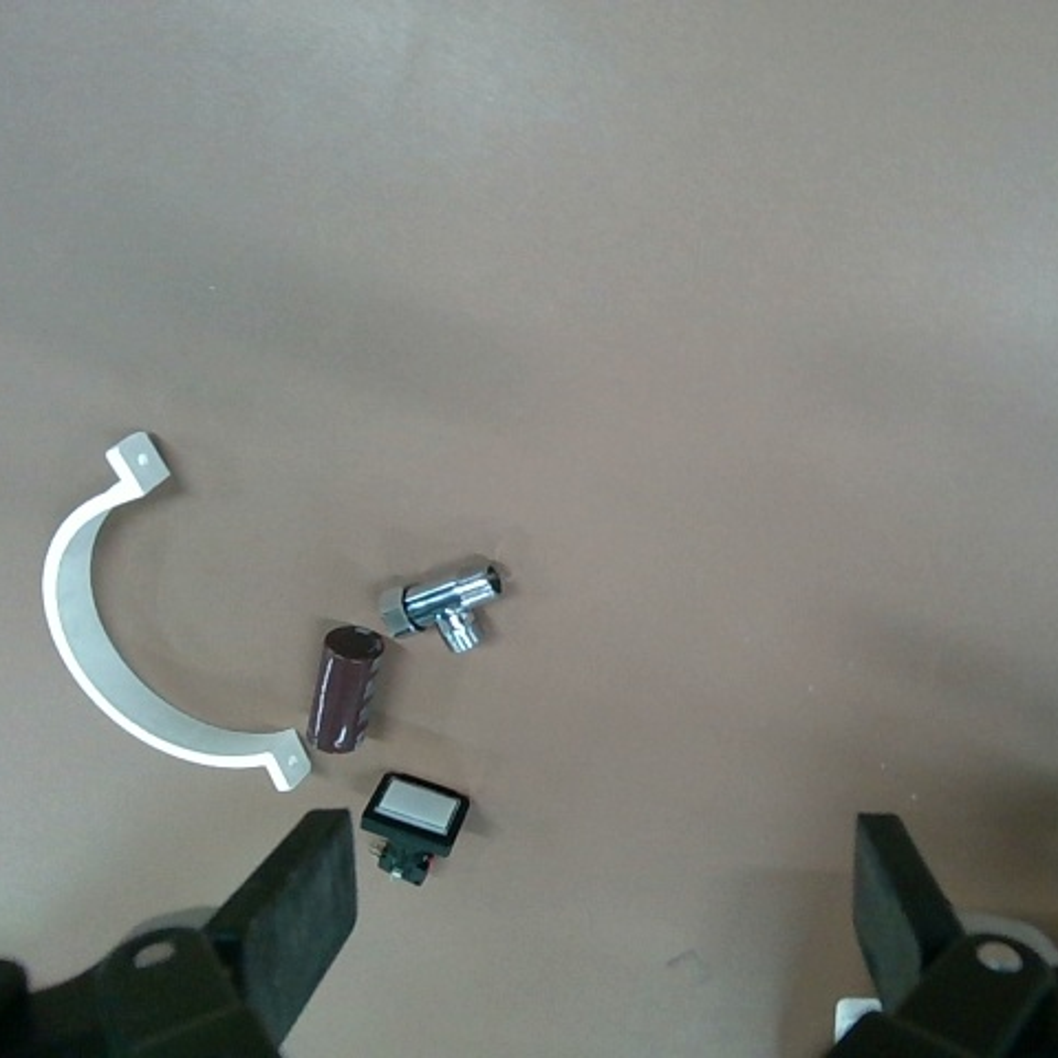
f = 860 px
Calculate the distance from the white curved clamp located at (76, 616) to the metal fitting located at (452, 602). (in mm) Somewhere around 208mm.
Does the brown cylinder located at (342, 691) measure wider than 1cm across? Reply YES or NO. YES.
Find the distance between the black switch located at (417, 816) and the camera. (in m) 0.453m from the camera.
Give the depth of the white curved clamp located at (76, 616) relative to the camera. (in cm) The camera is 44.3cm from the white curved clamp located at (76, 616).
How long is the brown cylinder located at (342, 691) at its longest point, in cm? 6.7cm or so.
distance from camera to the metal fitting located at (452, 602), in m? I'd say 0.412m.
